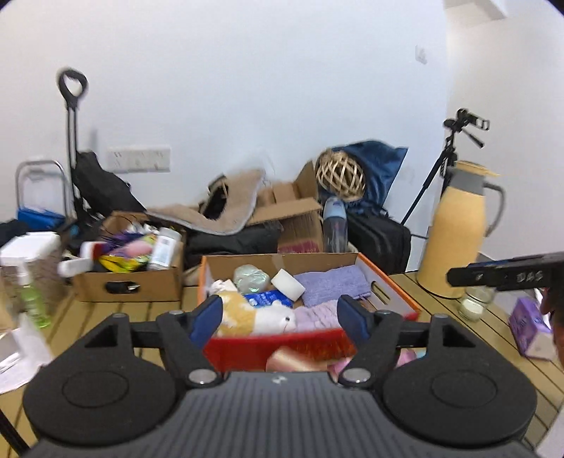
From the camera's viewpoint, the closer of point (391, 387) and point (328, 120) is point (391, 387).
From the lens, point (492, 135) is about 1126 millimetres away.
Out of point (103, 67) and point (443, 215), closest to the camera is point (443, 215).
